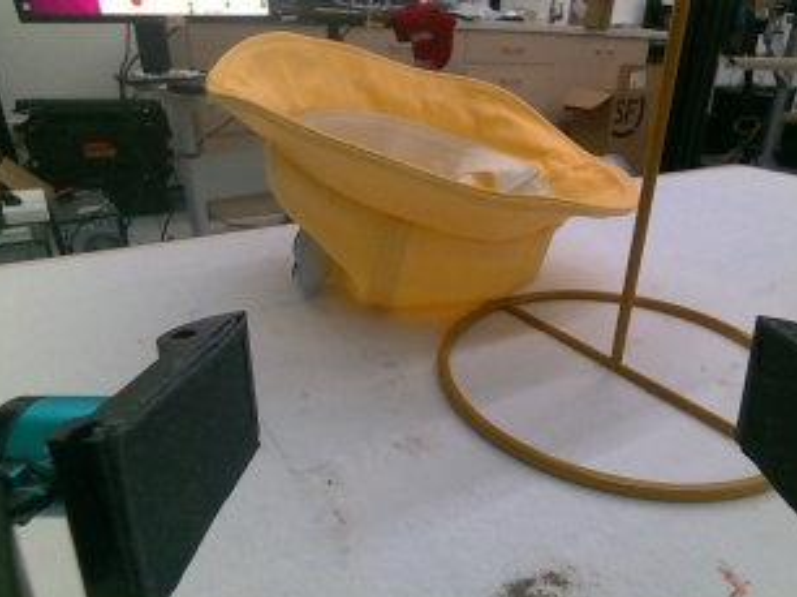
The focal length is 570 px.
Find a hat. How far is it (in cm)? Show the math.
Pixel: (431, 43)
Endpoints: (397, 36), (451, 36)
Size in pixels = 451 - 397 = 54 px
Actual size ≈ 15.8 cm
Distance from the camera = focal length * actual size / size in pixels = 570 * 15.8 / 54 = 166.8 cm
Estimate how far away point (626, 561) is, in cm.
16.2
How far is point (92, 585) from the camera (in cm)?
6.2
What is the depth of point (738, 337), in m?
0.28
